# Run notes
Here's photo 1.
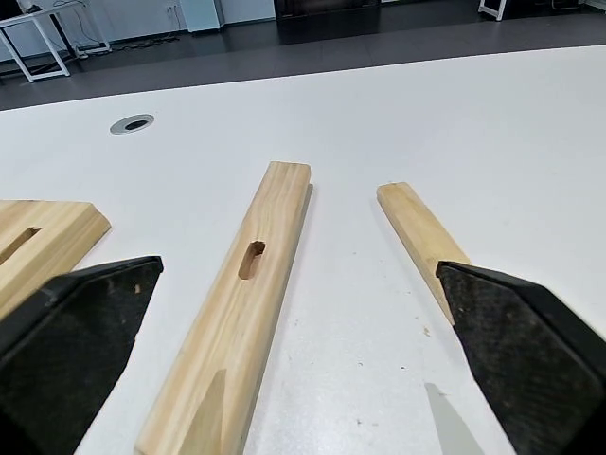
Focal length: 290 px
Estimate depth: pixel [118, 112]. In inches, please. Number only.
16.7
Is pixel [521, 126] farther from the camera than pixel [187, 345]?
Yes.
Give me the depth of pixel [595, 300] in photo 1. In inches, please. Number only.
5.7
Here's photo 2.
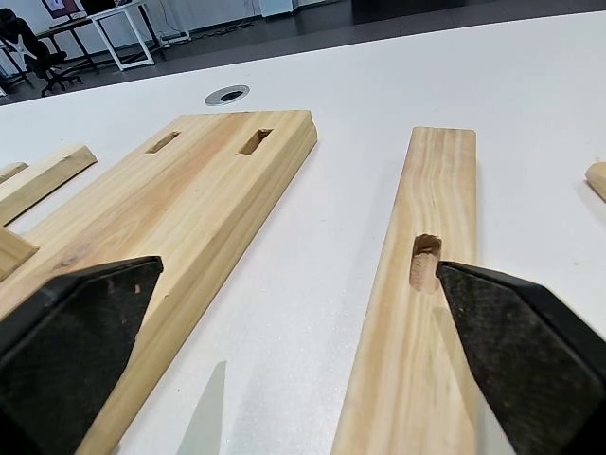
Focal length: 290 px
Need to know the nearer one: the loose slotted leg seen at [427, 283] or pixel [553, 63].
loose slotted leg seen at [427, 283]
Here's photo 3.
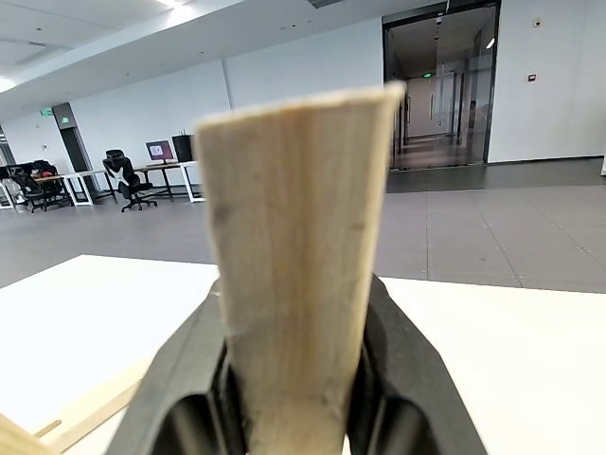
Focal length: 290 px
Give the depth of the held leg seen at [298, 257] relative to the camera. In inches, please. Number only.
2.0
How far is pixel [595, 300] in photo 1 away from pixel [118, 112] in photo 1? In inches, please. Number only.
21.7
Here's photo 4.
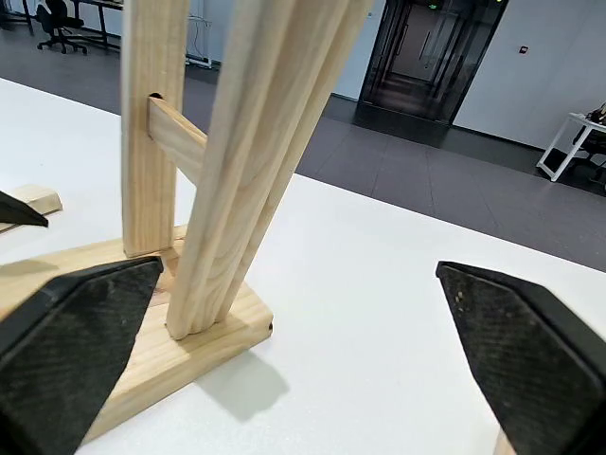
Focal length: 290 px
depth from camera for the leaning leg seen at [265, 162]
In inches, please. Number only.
4.8
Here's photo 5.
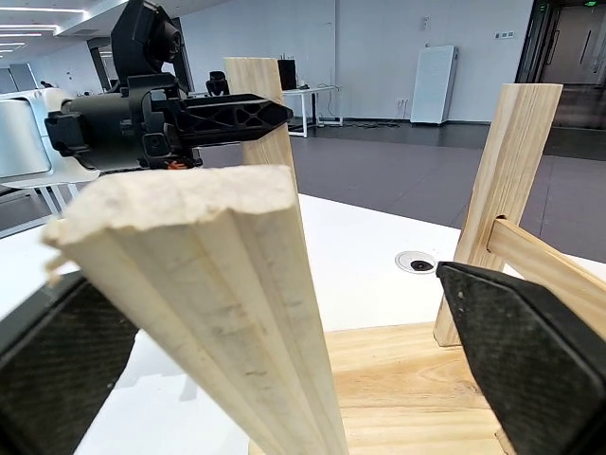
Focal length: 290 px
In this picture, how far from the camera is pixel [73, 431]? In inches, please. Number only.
2.4
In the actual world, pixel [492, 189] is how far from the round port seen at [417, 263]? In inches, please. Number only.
9.9
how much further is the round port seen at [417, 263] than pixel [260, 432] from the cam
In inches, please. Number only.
12.9
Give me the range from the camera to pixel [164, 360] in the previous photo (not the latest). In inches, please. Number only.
6.7
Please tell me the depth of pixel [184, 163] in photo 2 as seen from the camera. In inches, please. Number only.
8.0
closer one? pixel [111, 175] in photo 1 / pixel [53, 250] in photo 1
pixel [53, 250] in photo 1
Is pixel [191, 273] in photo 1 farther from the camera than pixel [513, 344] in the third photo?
No.
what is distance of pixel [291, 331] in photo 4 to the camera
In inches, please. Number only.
9.2
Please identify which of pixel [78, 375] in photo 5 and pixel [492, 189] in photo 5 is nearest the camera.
pixel [78, 375] in photo 5
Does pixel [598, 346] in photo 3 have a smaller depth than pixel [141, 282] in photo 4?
No.
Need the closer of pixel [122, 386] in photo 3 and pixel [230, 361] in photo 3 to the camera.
pixel [230, 361] in photo 3
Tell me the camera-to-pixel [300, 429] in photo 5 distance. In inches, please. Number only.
3.9
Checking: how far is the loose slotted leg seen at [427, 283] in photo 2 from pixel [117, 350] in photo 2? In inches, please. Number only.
4.1
